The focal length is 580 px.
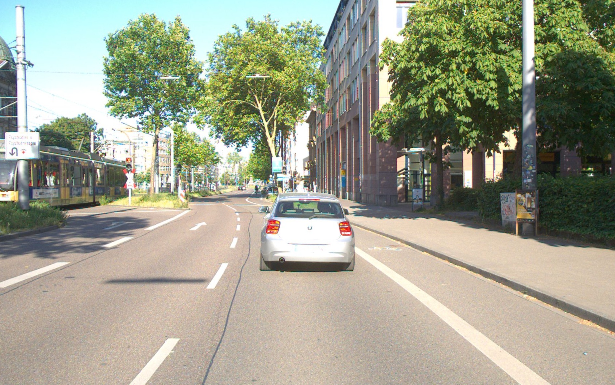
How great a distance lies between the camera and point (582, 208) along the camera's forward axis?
14892 millimetres

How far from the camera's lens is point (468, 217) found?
24200 mm

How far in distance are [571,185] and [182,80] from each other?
3218 cm

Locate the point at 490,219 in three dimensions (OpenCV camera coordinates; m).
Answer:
(6.51, 0.93, 20.59)

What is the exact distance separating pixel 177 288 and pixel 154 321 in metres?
2.05

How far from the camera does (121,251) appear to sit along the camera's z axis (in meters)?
14.1

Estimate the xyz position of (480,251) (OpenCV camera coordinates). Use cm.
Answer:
(395, 128, 1319)

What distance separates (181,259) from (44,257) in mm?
2985

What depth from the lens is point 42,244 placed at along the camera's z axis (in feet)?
50.3

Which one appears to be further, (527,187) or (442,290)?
(527,187)

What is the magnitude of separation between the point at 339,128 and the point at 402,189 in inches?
682

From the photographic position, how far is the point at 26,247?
579 inches

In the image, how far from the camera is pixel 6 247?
14517 millimetres

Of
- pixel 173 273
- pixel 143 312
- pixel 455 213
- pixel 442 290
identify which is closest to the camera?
pixel 143 312

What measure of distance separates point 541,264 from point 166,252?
324 inches

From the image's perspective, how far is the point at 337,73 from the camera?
65.4 meters

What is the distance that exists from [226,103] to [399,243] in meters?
48.0

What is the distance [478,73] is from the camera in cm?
1886

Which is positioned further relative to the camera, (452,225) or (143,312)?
(452,225)

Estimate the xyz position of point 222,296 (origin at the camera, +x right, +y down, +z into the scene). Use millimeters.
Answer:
(-1223, 1428, 8491)

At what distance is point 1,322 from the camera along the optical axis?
677cm

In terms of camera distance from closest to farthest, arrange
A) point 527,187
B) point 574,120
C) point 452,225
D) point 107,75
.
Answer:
point 527,187 < point 574,120 < point 452,225 < point 107,75

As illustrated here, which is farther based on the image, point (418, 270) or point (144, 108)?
point (144, 108)
